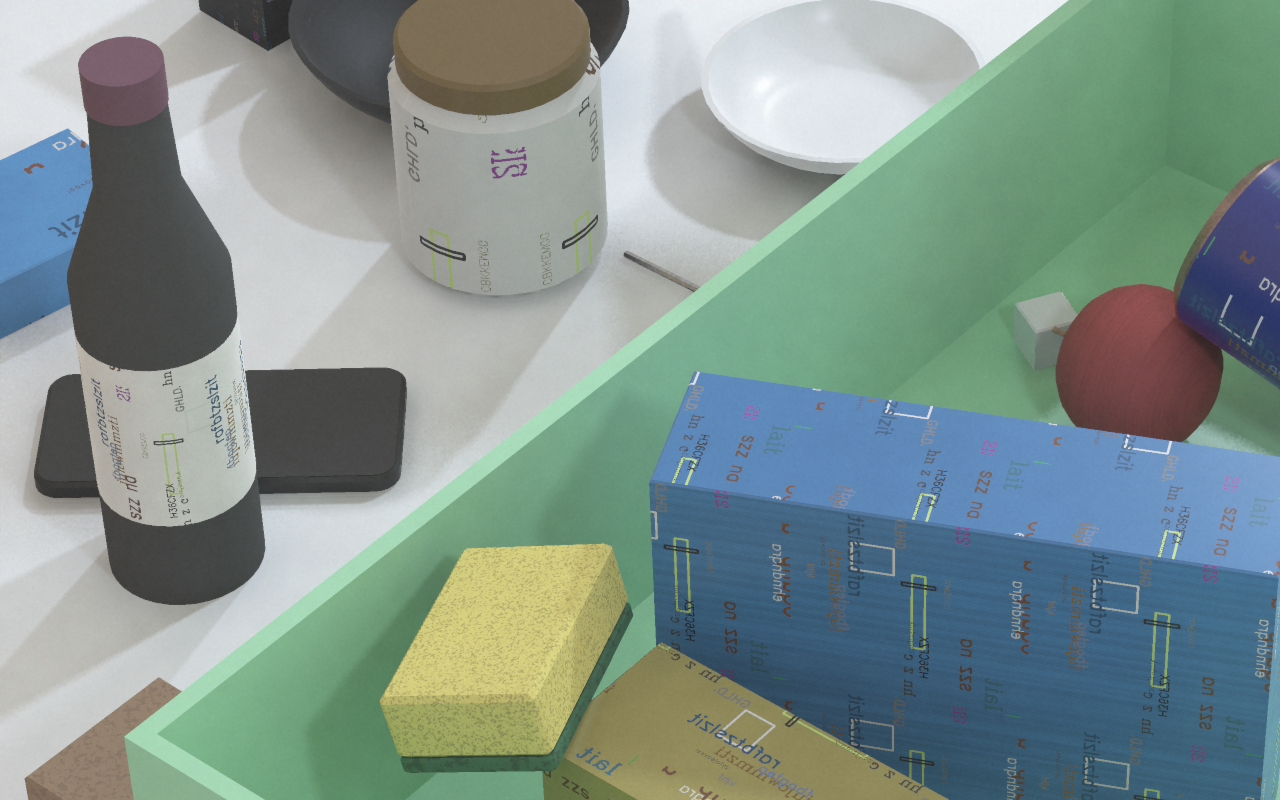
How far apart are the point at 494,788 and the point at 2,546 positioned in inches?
9.43

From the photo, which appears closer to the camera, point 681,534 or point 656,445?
point 681,534

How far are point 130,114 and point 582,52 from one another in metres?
0.267

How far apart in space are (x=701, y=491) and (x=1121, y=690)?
0.511ft

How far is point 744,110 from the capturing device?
1.860 m

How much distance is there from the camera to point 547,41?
173.4 centimetres

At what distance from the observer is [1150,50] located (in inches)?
70.00

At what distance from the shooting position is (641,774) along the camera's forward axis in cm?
143.0

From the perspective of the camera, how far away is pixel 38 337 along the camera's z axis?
1.772m

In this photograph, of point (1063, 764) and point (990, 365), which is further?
point (990, 365)

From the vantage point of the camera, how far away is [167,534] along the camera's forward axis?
5.323ft

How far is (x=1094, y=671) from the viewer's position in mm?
1452

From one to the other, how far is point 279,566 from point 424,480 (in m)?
0.072

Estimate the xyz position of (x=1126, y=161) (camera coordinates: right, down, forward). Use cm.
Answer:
(20.2, -9.9, 180.1)

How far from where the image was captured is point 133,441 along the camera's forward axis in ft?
5.232

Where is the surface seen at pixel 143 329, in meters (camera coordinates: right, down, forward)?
(-0.178, -0.025, 1.559)

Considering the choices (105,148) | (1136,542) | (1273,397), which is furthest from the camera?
(1273,397)
